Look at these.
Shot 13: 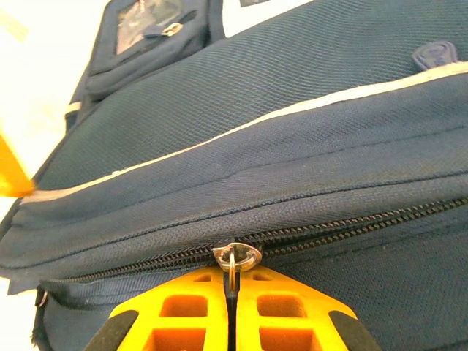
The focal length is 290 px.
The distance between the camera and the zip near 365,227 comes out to 3 inches.
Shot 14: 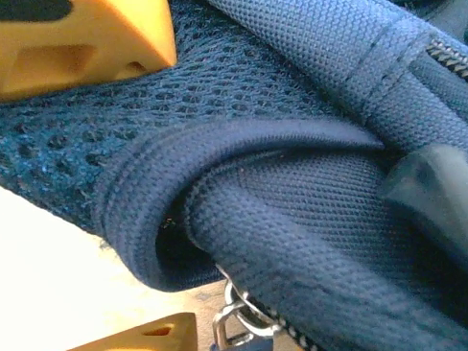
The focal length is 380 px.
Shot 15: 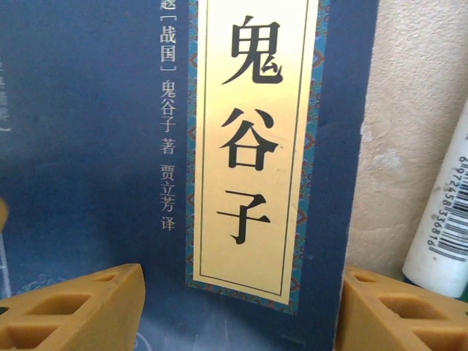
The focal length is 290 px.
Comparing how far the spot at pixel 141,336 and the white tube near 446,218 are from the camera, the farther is the spot at pixel 141,336.
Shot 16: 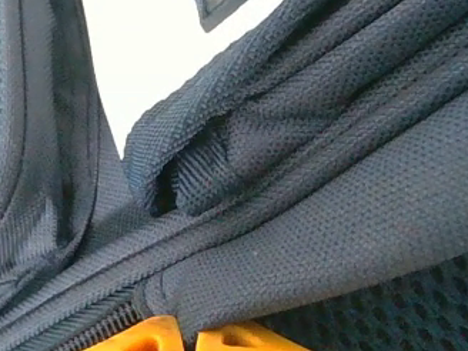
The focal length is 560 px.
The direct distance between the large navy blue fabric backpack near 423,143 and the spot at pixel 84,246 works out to 3 inches.
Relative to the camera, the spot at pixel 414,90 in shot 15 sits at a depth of 3 inches.
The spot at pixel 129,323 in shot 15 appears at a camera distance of 3 inches.
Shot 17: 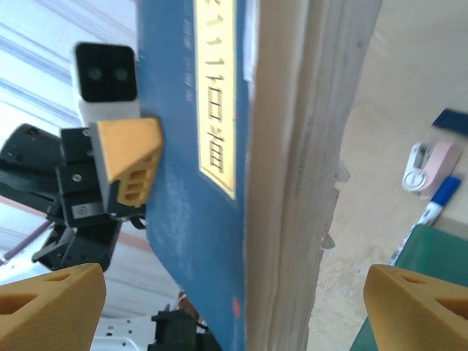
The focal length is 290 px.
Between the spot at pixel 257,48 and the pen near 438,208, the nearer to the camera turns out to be the spot at pixel 257,48.
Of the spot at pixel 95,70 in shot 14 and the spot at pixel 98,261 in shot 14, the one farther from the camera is the spot at pixel 98,261 in shot 14.
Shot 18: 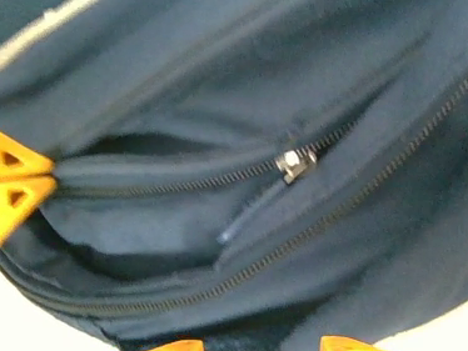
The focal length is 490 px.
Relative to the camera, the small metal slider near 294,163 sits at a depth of 6 inches.
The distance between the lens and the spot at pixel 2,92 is 8 inches.
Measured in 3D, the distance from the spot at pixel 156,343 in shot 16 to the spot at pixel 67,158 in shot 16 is 2 inches.
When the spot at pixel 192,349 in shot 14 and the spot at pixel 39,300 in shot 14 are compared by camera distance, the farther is the spot at pixel 39,300 in shot 14.
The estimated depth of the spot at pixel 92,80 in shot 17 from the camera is 8 inches.
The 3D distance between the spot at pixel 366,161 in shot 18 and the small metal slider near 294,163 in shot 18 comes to 1 inch.
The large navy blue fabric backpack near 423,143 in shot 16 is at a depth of 3 inches.
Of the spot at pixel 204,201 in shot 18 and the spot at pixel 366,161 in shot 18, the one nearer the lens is the spot at pixel 366,161 in shot 18.
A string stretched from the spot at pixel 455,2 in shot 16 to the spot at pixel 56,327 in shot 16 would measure 4 inches.
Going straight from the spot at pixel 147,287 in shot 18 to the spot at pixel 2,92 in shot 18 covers 4 inches.
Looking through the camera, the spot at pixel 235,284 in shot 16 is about 3 inches away.
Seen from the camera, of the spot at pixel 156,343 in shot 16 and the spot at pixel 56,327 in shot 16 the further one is the spot at pixel 56,327 in shot 16.
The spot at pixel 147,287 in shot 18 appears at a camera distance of 7 inches.
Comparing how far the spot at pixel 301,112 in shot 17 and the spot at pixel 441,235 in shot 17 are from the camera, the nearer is the spot at pixel 301,112 in shot 17.
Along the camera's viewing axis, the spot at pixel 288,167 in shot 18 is 6 inches out.
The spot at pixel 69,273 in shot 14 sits 6 inches from the camera.
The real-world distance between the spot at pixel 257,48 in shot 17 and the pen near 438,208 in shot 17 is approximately 13 inches.
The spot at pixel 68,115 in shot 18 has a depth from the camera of 7 inches.
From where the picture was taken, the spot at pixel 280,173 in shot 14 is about 2 inches away.
